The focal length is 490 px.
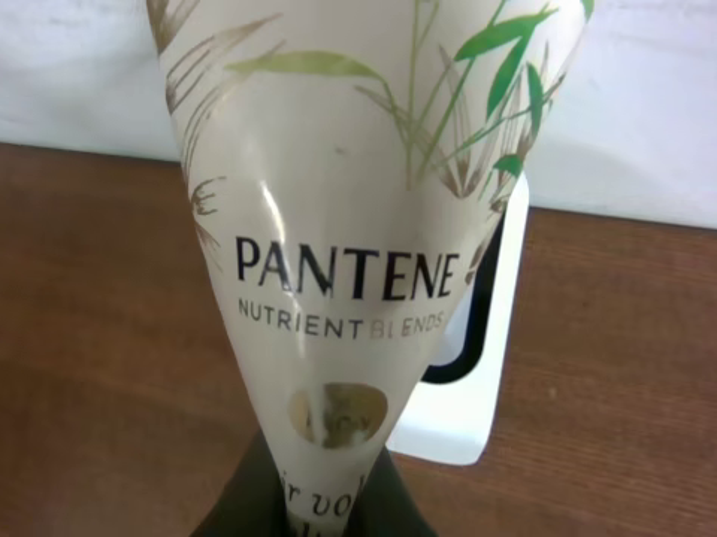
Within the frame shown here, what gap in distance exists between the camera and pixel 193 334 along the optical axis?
26.8 centimetres

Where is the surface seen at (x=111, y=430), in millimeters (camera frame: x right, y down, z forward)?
(-133, 88, 250)

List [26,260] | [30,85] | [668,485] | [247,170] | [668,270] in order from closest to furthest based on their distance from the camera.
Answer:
[247,170], [668,485], [668,270], [30,85], [26,260]

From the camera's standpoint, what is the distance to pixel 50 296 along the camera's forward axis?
11.43 inches

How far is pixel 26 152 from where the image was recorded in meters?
0.348

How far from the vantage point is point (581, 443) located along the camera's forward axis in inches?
8.82

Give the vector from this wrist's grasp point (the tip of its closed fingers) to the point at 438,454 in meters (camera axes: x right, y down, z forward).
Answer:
(0.043, 0.046, 0.118)

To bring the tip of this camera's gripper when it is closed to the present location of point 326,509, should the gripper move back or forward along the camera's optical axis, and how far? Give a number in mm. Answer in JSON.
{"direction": "back", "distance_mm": 28}

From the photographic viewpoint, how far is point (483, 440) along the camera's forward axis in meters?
0.193

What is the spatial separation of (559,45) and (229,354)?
9.17 inches

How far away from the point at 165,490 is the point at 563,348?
208 mm

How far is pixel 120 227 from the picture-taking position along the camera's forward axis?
30.6 cm

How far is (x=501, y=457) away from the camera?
0.739 ft

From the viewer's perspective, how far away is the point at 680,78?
19.2cm

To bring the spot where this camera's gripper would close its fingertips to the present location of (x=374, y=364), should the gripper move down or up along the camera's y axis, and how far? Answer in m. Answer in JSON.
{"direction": "up", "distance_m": 0.022}

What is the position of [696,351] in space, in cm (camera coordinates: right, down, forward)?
(15.4, 3.8, 23.5)

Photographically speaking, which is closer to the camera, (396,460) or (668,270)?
(396,460)

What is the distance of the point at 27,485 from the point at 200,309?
130 mm

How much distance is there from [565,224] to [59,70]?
297 millimetres

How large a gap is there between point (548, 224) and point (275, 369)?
240mm

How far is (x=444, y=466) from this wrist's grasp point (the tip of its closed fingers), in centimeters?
15.0

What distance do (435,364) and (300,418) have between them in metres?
0.121

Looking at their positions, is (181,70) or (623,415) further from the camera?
(623,415)

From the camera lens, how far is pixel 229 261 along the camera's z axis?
0.201 ft

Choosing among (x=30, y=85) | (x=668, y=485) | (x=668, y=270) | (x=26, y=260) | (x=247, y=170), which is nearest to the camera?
(x=247, y=170)

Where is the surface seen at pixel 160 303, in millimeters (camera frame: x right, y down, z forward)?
(-118, 21, 279)

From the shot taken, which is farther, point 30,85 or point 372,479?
point 30,85
